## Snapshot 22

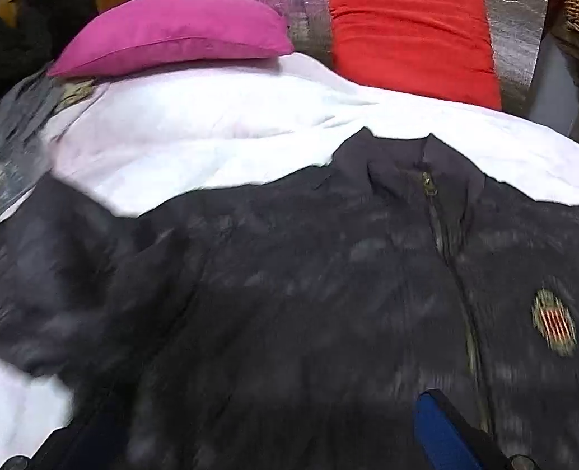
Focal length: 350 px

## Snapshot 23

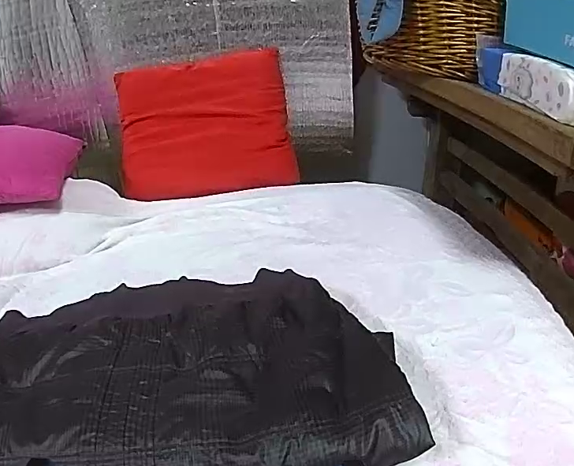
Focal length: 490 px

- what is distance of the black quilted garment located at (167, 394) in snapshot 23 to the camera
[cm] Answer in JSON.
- {"value_cm": 40}
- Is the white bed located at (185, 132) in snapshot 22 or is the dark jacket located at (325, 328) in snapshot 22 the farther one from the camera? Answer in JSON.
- {"value": "white bed"}
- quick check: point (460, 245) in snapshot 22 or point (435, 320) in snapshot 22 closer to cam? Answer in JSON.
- {"value": "point (435, 320) in snapshot 22"}
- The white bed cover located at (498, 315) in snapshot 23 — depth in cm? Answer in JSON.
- {"value_cm": 61}
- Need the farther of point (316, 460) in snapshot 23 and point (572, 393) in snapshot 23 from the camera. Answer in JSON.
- {"value": "point (572, 393) in snapshot 23"}
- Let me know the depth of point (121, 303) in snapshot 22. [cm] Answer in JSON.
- {"value_cm": 19}
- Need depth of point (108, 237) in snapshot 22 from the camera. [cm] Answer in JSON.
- {"value_cm": 23}
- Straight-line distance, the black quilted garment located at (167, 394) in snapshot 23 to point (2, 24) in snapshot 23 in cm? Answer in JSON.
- {"value_cm": 111}
